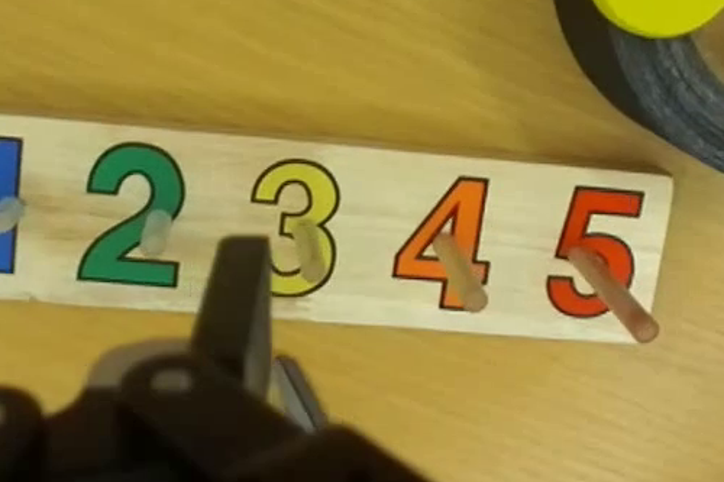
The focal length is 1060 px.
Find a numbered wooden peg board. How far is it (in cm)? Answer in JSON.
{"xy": [93, 175], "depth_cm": 29.8}
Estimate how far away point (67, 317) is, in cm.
31.6
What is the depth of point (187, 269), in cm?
30.7
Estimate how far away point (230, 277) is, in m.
0.141
